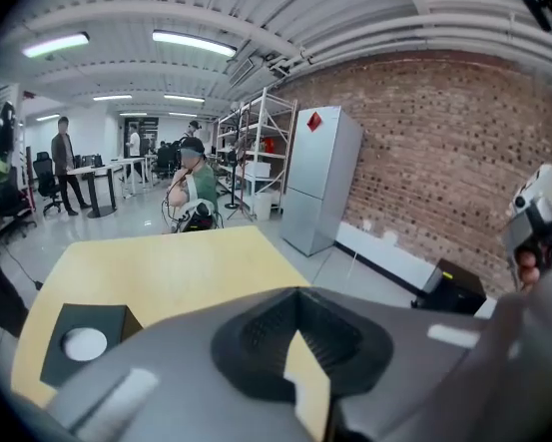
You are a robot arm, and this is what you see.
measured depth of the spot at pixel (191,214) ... 1078 millimeters
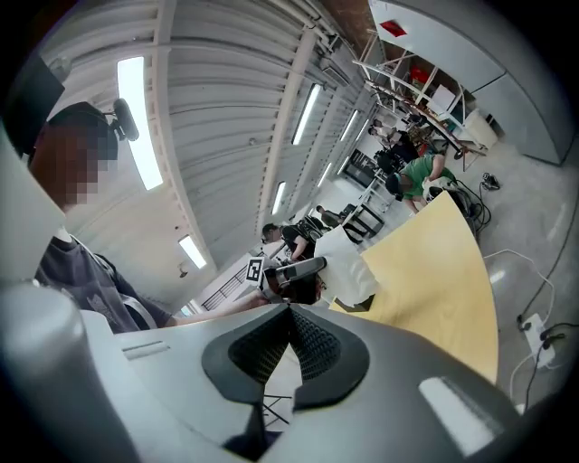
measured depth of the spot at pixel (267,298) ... 286 millimeters
